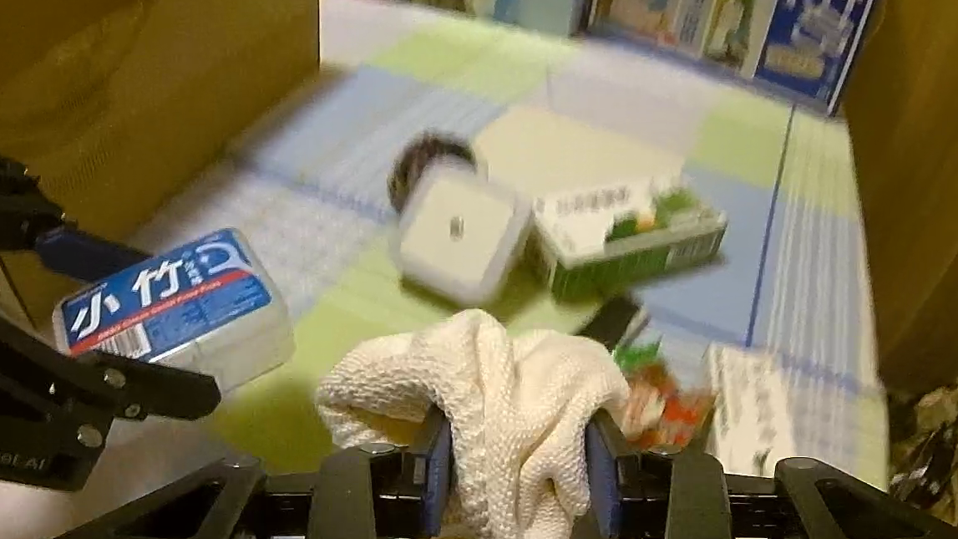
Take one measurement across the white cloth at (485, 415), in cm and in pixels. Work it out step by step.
True size ≈ 5.8 cm
Opposite edges: (423, 329), (571, 534)
Size in the image = √((571 - 423)² + (534 - 329)²) = 253 px
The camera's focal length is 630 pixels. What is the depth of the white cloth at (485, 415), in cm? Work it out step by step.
Depth = focal length × true size / size in the image = 630 × 5.8 / 253 = 14.4 cm
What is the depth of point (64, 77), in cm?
24.0
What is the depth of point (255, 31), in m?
0.40
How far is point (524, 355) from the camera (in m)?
0.14
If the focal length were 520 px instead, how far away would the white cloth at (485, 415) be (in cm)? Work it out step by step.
Depth = focal length × true size / size in the image = 520 × 5.8 / 253 = 11.9 cm
